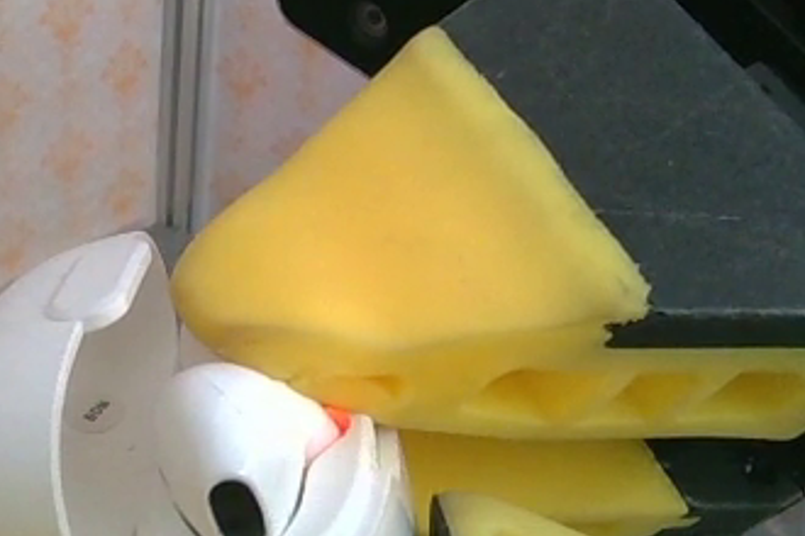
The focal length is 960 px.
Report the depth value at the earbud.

7.1 centimeters

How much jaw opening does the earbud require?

1.2 centimeters

